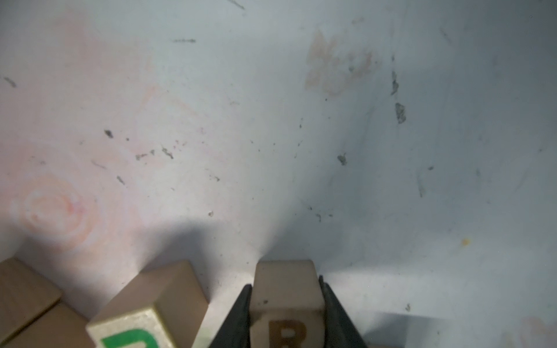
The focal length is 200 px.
- I need the actual distance from the point at (297,240) to the point at (156,298), not the on-screen one. Report lengths in millimeters. Reply in plain English.
- The 3D distance between the point at (297,240) and the point at (156,298) comes to 65 mm.
- How far is the green letter at pixel (145,319) away from the point at (298,68)? Report lengths in millimeters. Reply in plain English.
- Measured in 3D, the distance from the green letter at pixel (145,319) to the point at (298,68) is 113 mm.
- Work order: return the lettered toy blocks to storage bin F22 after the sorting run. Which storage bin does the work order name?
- Bin F22
- camera to the point at (297,240) distance pls
Report lengths in millimeters. Reply in plain English.
- The point at (297,240) lies at roughly 101 mm from the camera.
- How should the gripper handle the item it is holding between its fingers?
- Keep a firm, even grip on its opposite sides and lift it straight up so it doesn't bump its neighbours.
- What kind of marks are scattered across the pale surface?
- Small dark scuffs and faint reddish smudges
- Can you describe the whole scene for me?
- A gripper with dark fingers is closed around a small block with a letter on it, at the bottom of the view. Other blocks sit to its left, one of them with a green marking on its face. They rest on a pale, scuffed surface with dark specks and faint reddish stains.
- What is the depth value of the green letter at pixel (145,319)? Report lengths in millimeters. Reply in plain English.
- Looking through the camera, the green letter at pixel (145,319) is about 75 mm away.
